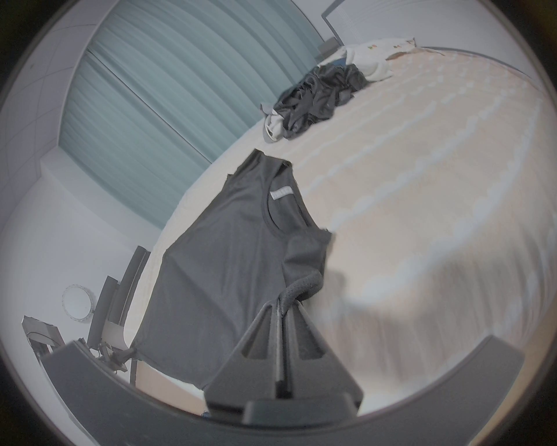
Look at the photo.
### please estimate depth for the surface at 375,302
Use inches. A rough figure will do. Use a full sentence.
In this image, the depth of the surface at 375,302 is roughly 4 inches.

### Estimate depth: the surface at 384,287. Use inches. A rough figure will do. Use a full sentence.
Seen from the camera, the surface at 384,287 lies at a depth of 4 inches.

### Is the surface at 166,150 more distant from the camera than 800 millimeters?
Yes

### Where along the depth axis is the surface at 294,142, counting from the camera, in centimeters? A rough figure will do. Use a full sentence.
From where the picture was taken, the surface at 294,142 is about 34 centimeters away.

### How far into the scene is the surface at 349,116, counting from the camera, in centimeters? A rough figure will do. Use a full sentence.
Relative to the camera, the surface at 349,116 sits at a depth of 26 centimeters.

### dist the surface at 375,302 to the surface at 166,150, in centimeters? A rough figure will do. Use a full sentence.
The vector from the surface at 375,302 to the surface at 166,150 has a length of 209 centimeters.

